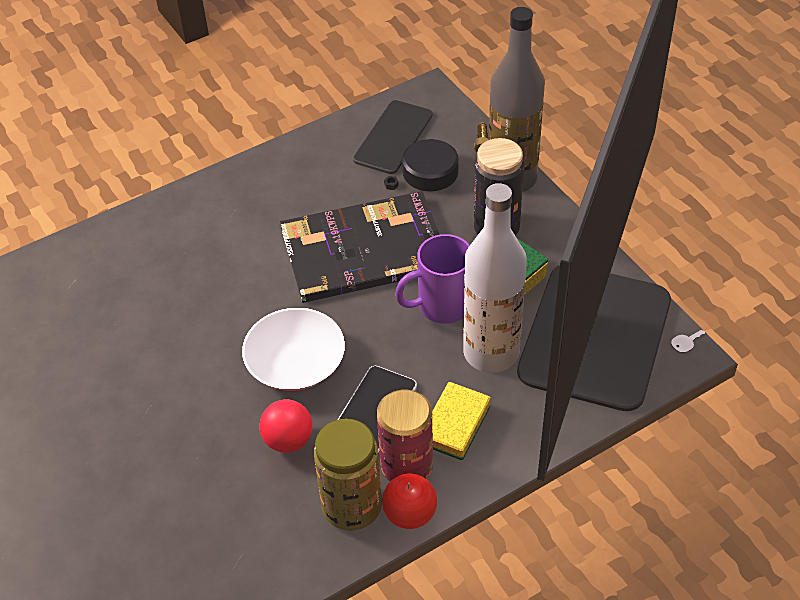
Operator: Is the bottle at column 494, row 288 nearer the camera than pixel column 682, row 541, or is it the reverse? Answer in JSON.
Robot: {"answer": "bottle at column 494, row 288"}
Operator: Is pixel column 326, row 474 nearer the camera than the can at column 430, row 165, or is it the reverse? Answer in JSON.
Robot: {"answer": "pixel column 326, row 474"}
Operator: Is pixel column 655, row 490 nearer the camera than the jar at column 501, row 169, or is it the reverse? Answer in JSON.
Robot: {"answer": "jar at column 501, row 169"}
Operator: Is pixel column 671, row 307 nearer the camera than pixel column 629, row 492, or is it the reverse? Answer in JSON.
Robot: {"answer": "pixel column 671, row 307"}
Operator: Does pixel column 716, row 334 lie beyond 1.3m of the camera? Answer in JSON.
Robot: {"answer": true}
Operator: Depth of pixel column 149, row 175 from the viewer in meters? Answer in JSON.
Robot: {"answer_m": 3.09}
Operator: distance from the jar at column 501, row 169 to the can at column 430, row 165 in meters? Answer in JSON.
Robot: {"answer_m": 0.20}
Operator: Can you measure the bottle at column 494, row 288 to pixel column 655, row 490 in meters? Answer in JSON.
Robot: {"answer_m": 1.11}
